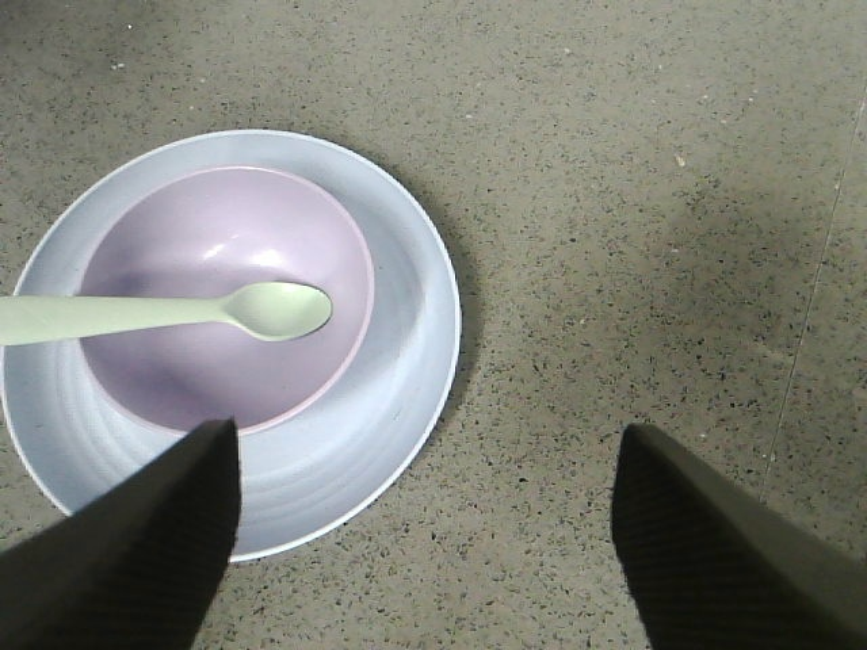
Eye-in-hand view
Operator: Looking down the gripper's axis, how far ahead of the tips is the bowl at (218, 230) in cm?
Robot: 23.8 cm
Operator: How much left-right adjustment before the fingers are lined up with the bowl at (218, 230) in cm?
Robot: 10.9 cm left
